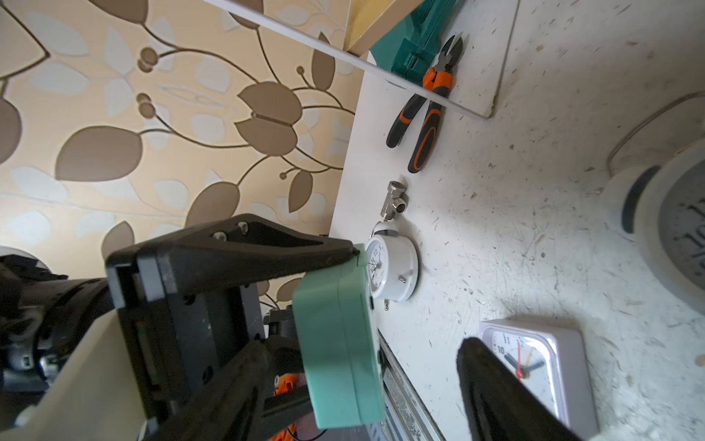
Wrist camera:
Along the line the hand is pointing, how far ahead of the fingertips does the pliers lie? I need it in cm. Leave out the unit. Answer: 26.8
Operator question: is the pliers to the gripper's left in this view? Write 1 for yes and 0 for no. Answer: 0
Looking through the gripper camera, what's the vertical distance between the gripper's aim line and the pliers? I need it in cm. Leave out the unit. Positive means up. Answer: 9.5
